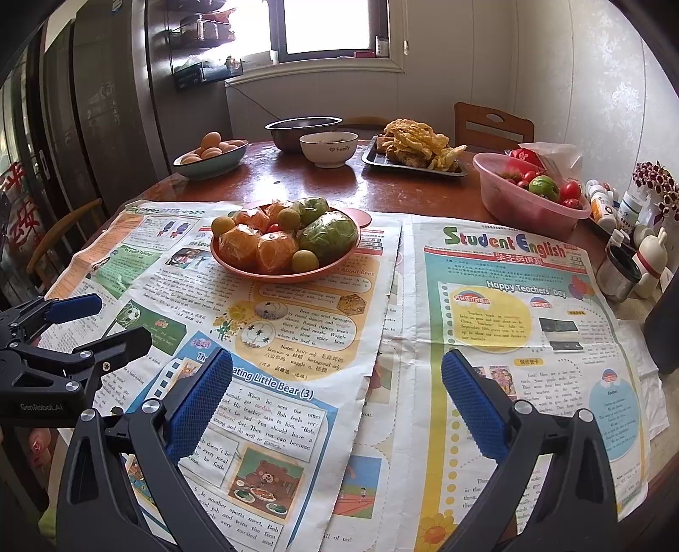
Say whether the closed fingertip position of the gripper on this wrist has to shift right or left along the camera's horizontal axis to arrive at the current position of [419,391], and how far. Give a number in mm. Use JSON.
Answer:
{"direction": "right", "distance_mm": 55}

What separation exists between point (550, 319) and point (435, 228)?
6.66 inches

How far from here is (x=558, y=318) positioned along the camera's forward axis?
0.616 feet

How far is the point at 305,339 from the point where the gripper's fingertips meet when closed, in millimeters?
70

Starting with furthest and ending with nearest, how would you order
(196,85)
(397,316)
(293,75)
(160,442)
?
(293,75) → (196,85) → (397,316) → (160,442)

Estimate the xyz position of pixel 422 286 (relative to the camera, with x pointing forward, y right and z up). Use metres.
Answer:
(0.228, 0.078, -0.006)

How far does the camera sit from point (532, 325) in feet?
0.613

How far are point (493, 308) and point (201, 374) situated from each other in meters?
0.229

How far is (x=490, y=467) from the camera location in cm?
11.0

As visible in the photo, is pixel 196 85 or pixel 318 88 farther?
pixel 318 88

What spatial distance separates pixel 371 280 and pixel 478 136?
108.8cm

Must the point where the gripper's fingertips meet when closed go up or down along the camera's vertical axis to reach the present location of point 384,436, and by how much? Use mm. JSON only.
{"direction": "down", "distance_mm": 59}

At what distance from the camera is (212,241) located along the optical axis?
0.815 feet

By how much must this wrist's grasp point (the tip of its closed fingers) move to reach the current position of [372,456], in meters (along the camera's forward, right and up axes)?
(-0.001, 0.020, -0.068)

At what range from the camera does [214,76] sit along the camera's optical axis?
0.706m

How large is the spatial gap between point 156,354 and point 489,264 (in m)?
0.337

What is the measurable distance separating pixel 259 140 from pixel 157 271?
4.020ft

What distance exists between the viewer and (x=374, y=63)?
909 mm

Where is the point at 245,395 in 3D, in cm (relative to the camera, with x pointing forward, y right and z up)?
(15.8, -6.2, -7.8)

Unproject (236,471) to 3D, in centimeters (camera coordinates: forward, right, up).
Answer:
(11.8, -6.0, -11.5)

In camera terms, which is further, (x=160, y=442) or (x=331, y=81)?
(x=331, y=81)

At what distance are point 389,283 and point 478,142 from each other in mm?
1077

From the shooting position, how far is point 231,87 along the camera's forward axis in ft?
3.280

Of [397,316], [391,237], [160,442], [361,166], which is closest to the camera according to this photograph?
[160,442]

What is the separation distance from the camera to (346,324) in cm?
20.1

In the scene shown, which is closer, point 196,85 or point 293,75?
point 196,85

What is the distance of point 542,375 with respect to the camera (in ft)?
0.489
